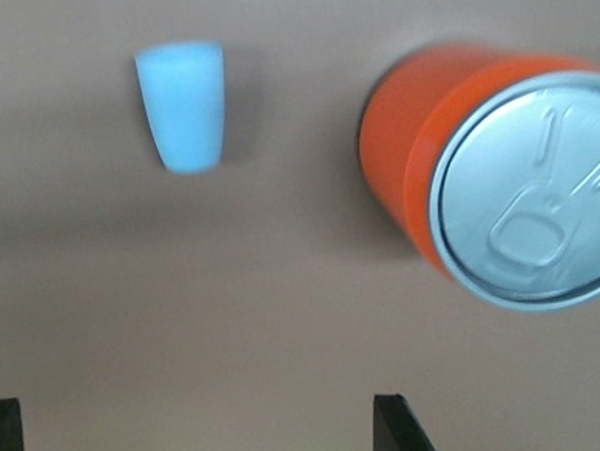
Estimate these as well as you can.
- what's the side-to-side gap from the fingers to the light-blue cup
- 3.5 centimetres to the left to line up with the light-blue cup.
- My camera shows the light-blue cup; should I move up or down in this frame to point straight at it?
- The gripper should go up.
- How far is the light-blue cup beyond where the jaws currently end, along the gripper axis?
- 36.4 centimetres more.
